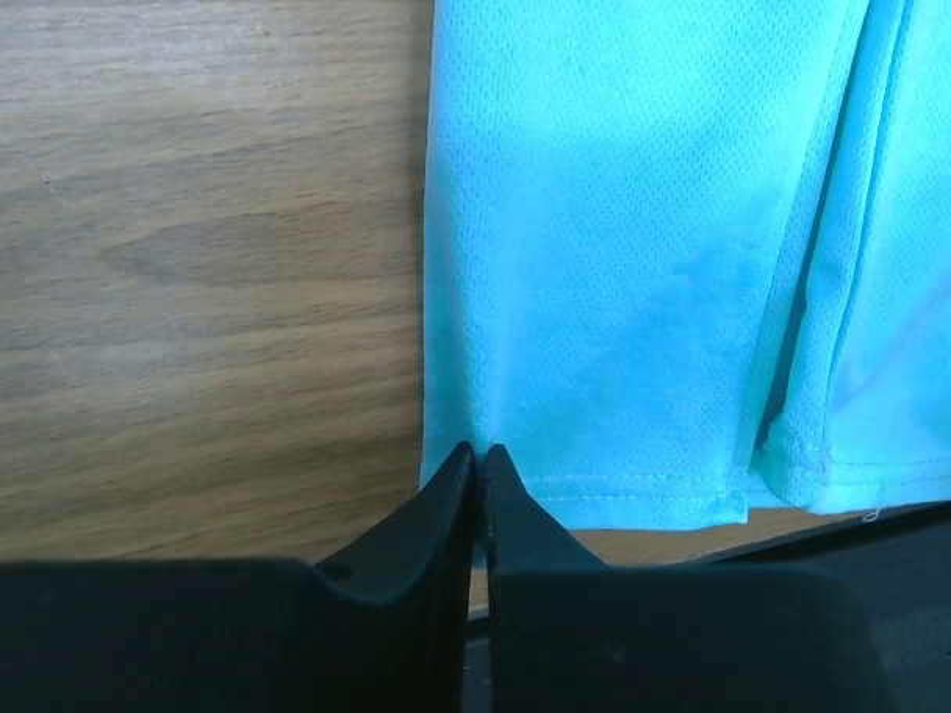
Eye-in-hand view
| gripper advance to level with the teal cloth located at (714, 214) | 4.5 centimetres |
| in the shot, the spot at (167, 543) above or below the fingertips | Below |
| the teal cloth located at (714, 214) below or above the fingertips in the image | Above |
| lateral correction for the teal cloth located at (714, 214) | Right |
